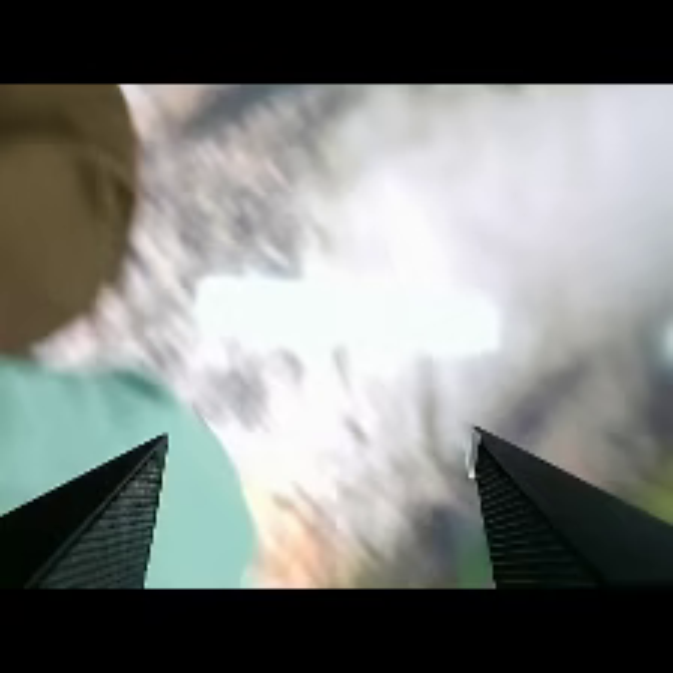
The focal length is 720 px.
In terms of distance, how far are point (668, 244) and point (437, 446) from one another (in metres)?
0.218

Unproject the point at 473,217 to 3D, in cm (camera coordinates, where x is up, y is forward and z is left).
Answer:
(7.9, 43.6, -9.6)

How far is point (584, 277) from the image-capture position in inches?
17.98

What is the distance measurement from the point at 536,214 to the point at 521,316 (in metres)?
0.067

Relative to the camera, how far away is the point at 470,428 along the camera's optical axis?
0.421 m

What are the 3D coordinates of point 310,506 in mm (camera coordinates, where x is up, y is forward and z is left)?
(-85, 387, 1)

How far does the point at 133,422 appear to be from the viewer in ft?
1.166

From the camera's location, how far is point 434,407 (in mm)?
416

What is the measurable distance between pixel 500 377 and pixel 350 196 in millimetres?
139

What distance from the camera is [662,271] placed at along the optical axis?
18.76 inches

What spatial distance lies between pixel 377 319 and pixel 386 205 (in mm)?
67

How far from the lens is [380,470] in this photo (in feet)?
1.317

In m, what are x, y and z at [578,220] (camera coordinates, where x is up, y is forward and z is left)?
(0.081, 0.460, -0.169)

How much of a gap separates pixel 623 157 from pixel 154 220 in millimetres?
313

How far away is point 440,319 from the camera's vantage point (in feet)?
1.385

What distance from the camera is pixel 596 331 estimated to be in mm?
455

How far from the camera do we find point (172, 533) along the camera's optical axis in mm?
361

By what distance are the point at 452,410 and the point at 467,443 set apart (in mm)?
21
